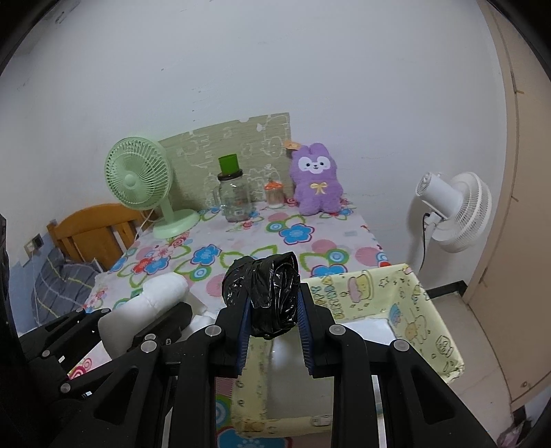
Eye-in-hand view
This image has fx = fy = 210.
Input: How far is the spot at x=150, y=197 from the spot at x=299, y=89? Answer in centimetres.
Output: Roughly 52.6 centimetres.
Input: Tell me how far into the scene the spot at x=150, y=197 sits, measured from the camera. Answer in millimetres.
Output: I'd say 492 millimetres.
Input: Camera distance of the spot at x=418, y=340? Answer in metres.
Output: It's 0.165 metres away.
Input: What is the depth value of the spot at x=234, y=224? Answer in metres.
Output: It's roughly 0.585 metres from the lens.
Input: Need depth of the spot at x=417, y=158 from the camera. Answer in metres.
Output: I'd say 0.594 metres.
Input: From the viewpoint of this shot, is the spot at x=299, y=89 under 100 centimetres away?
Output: Yes
